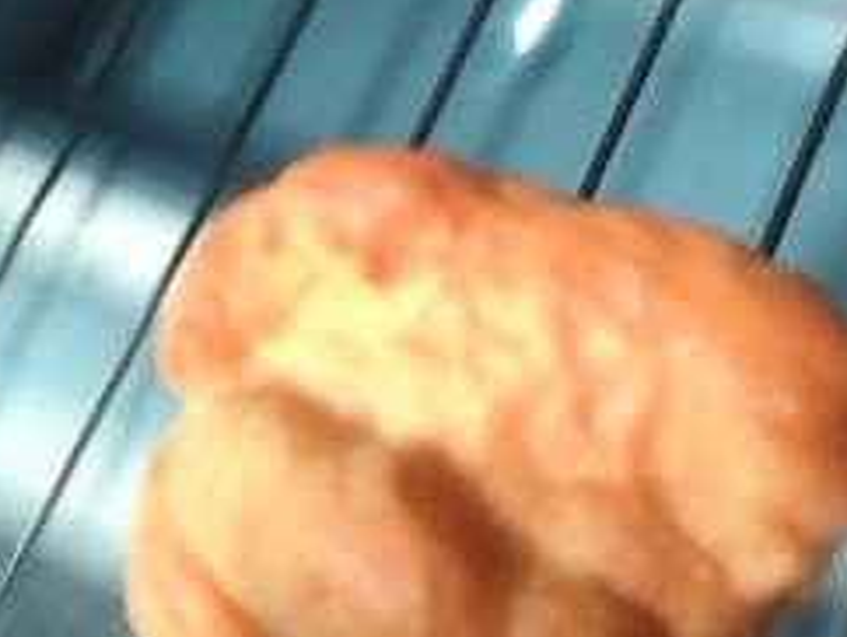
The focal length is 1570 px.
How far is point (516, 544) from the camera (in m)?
0.114
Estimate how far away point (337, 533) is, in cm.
11.0
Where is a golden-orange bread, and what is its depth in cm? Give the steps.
Position in the image: (663, 407)
Endpoints: (477, 491), (621, 207)
Span in pixels = sqrt((621 - 477)^2 + (491 - 207)^2) = 318 px
True span ≈ 2.5 cm
Depth = focal length * true span / span in pixels = 1570 * 2.5 / 318 = 12.3 cm
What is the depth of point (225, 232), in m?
0.129
